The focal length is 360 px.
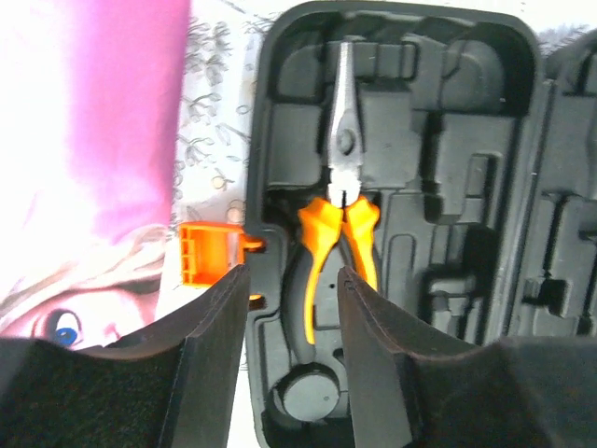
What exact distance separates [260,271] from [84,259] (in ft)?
0.269

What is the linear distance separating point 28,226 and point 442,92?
0.698 feet

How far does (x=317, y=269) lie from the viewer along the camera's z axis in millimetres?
183

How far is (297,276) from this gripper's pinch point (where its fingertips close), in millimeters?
35

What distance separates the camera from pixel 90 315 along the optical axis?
174mm

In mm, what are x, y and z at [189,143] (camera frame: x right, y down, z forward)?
(-59, -46, 192)

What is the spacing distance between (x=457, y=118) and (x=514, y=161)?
0.042m

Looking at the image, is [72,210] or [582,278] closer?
[72,210]

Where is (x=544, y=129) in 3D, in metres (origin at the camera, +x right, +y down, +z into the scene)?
(0.131, -0.054, 0.193)

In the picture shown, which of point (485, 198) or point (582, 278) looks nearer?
point (485, 198)

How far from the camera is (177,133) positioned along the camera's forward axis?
0.190 metres

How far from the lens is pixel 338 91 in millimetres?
169

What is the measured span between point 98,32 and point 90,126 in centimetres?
3.6

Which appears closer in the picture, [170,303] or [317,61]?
[317,61]

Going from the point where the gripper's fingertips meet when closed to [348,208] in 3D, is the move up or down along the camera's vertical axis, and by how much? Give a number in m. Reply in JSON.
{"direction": "up", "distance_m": 0.029}

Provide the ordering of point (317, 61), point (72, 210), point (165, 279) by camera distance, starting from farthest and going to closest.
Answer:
point (165, 279) → point (317, 61) → point (72, 210)

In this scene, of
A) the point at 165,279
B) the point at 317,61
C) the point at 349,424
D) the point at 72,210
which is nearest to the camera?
the point at 72,210

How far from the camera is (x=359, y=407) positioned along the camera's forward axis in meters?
0.097

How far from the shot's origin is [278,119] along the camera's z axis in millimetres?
168

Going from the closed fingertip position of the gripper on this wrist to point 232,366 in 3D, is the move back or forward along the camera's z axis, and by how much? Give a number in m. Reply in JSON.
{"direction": "back", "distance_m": 0.038}

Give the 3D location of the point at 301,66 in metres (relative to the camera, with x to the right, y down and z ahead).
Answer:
(0.001, -0.082, 0.183)

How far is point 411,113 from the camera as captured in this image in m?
0.180

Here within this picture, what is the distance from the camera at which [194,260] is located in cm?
20.0

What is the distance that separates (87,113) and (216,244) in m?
0.090

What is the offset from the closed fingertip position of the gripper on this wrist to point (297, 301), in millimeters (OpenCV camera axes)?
(2, 18, 37)

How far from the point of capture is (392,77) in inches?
7.52

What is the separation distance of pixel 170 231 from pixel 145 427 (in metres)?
0.157
